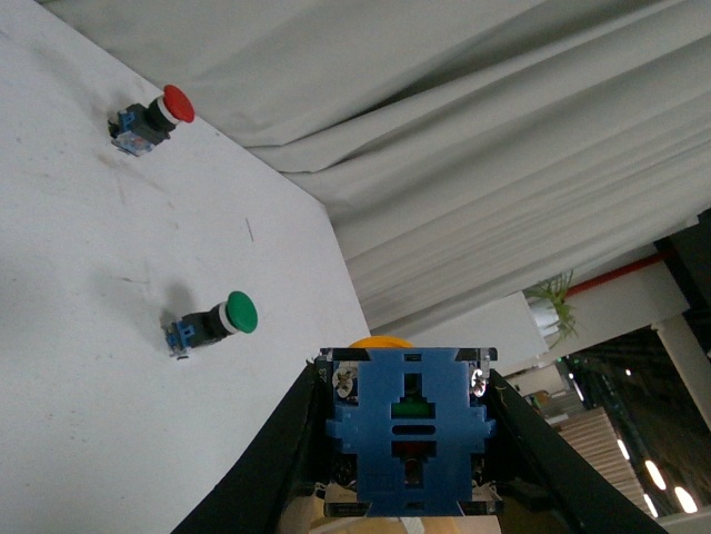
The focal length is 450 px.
Q1. What is the distance between the camera and pixel (362,457) in inches?
A1. The depth at pixel (362,457) is 3.2 inches.

Q2. Say which is more distant from the camera: pixel (467,22) or pixel (111,110).
A2. Between pixel (467,22) and pixel (111,110), the more distant from the lens is pixel (467,22).

Q3. How far away from the viewer does pixel (153,238) sit in inches?
A3. In camera coordinates, pixel (153,238) has a depth of 16.6 inches.

